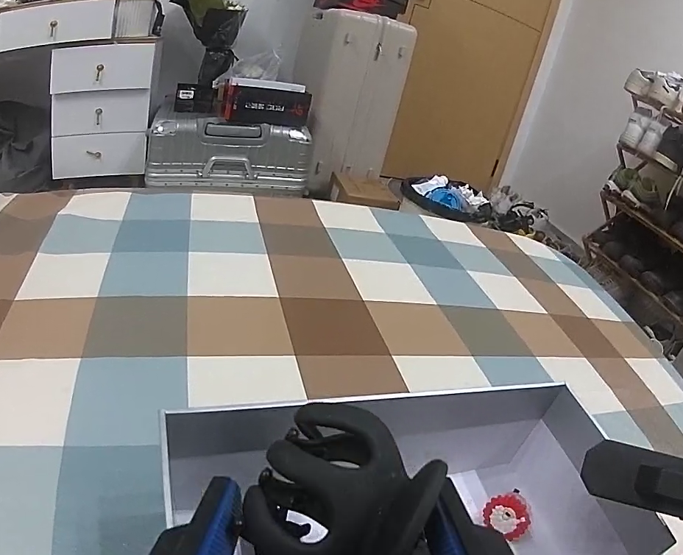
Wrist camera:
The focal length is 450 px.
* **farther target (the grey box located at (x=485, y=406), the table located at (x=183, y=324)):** The table.
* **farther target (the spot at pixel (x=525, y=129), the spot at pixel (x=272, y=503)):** The spot at pixel (x=525, y=129).
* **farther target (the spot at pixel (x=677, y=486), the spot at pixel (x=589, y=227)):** The spot at pixel (x=589, y=227).
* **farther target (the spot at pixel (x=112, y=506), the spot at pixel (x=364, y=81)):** The spot at pixel (x=364, y=81).
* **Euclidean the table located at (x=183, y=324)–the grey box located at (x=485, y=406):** 18.3cm.
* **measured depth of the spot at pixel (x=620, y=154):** 142.5cm.
